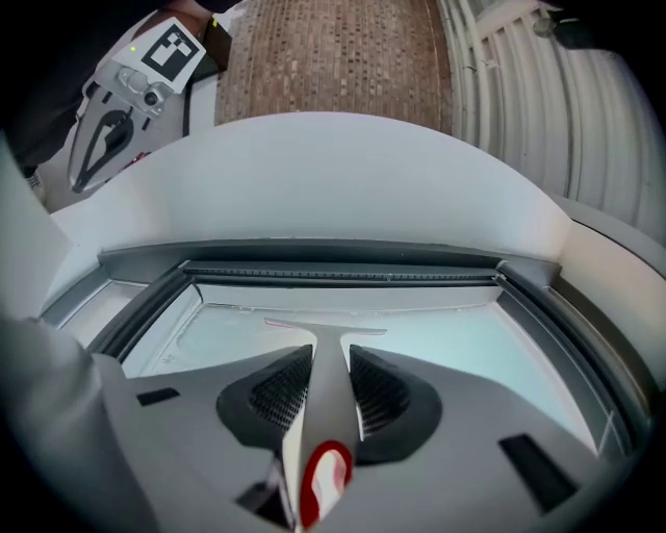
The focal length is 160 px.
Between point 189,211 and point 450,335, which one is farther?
point 189,211

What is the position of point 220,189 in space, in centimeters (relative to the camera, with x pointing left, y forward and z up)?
(24.0, 27.3, 16.8)

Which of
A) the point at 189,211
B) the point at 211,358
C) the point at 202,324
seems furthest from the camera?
the point at 189,211

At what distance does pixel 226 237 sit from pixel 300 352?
1.130 feet

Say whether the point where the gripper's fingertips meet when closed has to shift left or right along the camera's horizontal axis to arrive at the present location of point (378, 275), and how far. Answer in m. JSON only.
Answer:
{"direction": "right", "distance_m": 0.090}

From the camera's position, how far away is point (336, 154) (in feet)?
0.830

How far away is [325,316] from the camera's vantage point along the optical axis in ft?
0.960

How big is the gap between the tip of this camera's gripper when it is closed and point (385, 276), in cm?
20.4

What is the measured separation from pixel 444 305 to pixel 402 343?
15.9cm

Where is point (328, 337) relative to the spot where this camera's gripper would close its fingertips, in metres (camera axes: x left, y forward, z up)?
(-0.004, 0.032, -0.012)

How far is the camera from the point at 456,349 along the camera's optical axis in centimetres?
21.8

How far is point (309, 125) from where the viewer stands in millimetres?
224

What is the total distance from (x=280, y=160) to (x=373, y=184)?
0.607ft

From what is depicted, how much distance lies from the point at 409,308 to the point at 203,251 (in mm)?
467

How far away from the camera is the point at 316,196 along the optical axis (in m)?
0.292

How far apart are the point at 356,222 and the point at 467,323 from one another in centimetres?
33.2

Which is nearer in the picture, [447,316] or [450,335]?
[450,335]

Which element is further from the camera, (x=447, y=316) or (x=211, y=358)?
(x=447, y=316)

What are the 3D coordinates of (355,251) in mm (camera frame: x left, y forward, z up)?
(-45, 298, 33)

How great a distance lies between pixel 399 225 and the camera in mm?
321

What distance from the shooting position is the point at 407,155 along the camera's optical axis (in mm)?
249

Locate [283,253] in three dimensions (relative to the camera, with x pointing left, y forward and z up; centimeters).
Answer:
(9.4, 29.6, 2.9)

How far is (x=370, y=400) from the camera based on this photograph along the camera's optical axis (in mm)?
74

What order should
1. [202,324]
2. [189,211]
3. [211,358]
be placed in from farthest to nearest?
1. [189,211]
2. [202,324]
3. [211,358]

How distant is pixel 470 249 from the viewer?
13.17 inches

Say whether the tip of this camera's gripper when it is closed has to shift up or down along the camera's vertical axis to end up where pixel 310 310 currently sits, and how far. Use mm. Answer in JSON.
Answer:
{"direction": "down", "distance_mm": 31}

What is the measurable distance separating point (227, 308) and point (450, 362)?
43.2cm
